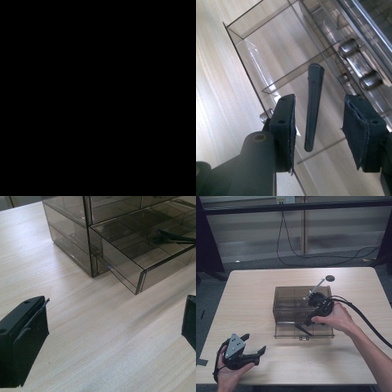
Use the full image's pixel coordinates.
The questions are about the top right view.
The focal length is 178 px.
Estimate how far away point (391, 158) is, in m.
0.064
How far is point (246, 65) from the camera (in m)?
0.227
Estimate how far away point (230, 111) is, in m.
0.220
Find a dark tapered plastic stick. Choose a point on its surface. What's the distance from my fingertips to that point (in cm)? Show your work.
Where the fingertips would meet: at (318, 108), depth: about 11.2 cm
Dark tapered plastic stick: at (313, 104), depth: about 15.6 cm
Forward = object depth - fingertip depth = 15.6 - 11.2 = 4.4 cm
Right of the fingertips: about -0.1 cm
Down from the fingertips: about -0.1 cm
Distance = sqrt(forward^2 + right^2 + down^2) = sqrt(4.4^2 + (-0.1)^2 + (-0.1)^2) = 4.4 cm
